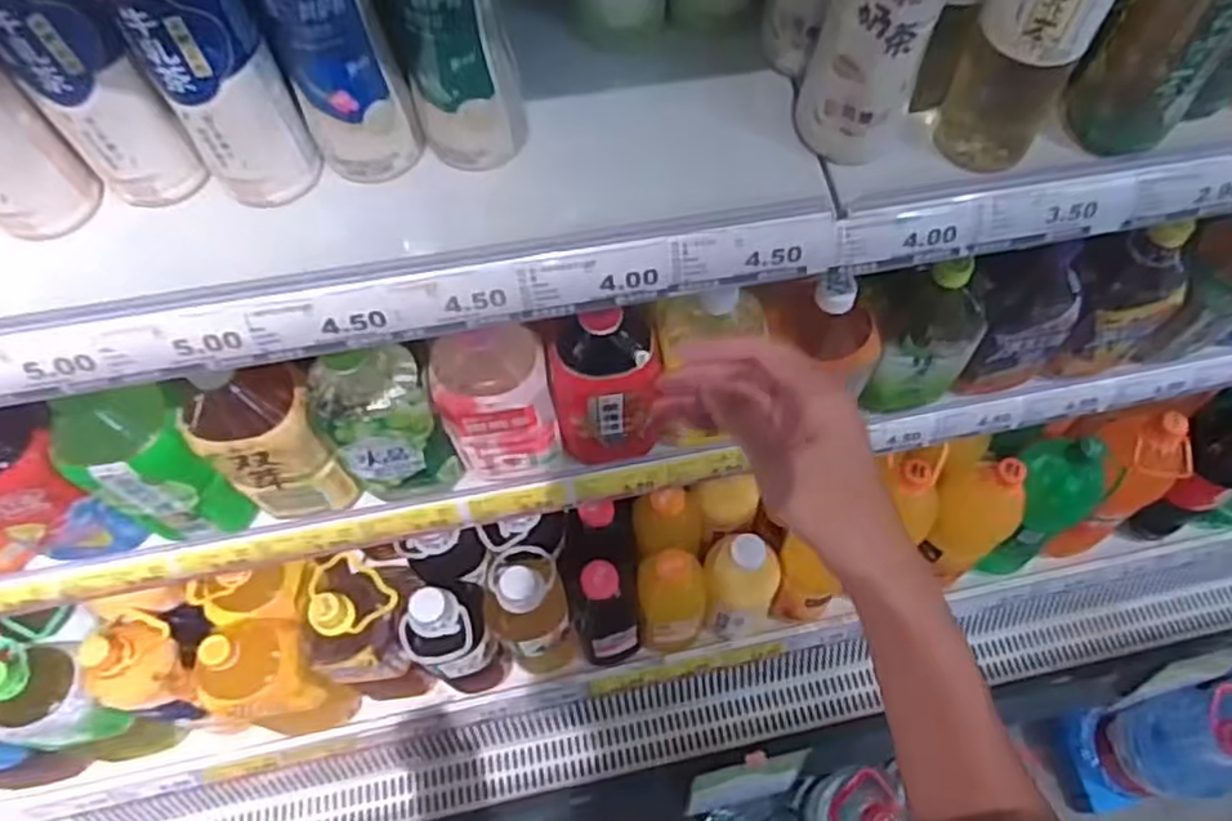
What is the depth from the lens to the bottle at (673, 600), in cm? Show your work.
Edge pixels: (672, 547), (672, 652)
Physical size across the line of sight ≈ 12.7 cm
Size in the image = 652 - 547 = 105 px
Focal length ≈ 820 px
Distance = focal length * physical size / size in the image = 820 * 12.7 / 105 = 99.2 cm
